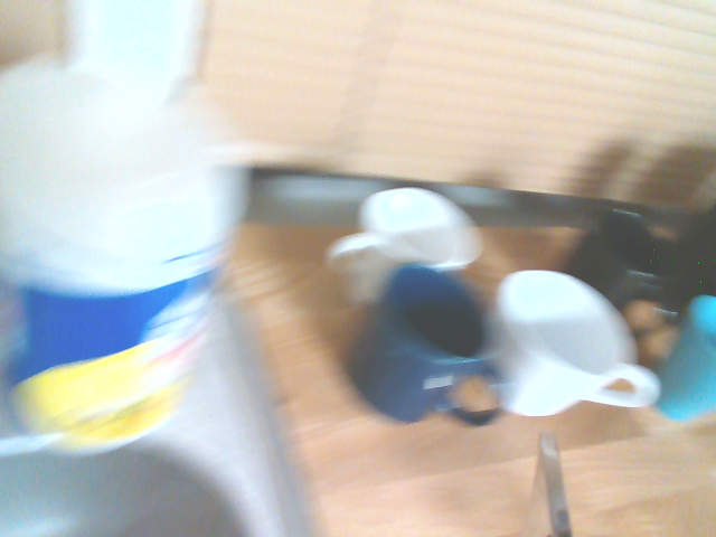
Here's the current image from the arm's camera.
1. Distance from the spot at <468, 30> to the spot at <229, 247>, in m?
0.299 metres
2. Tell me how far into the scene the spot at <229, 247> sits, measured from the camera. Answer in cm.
53.3 centimetres
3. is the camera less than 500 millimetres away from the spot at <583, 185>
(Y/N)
N
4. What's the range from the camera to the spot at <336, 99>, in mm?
634 millimetres
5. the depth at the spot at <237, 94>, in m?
0.596 metres
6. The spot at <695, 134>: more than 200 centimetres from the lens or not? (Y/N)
N
